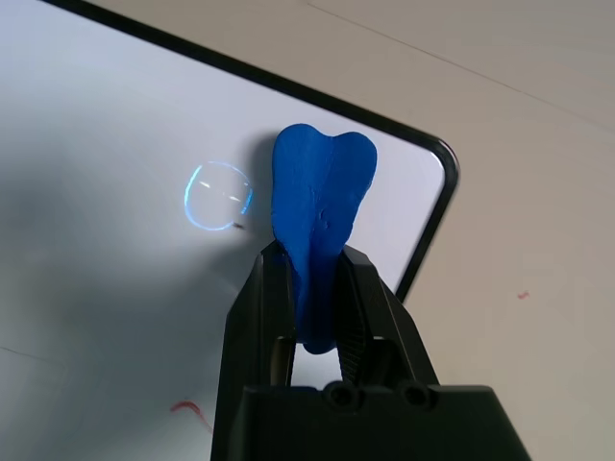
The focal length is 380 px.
[INFO] Euclidean the spot at <413, 428>–the blue eraser located at <322, 206>: 0.072 meters
[INFO] closest to lens, the blue eraser located at <322, 206> or the spot at <246, 102>: the blue eraser located at <322, 206>
[INFO] more remote of the spot at <285, 236> and the spot at <284, 342>: the spot at <285, 236>
[INFO] depth to the spot at <248, 141>: 0.155 meters
[INFO] lens-to-spot at <404, 351> distance: 0.086 meters
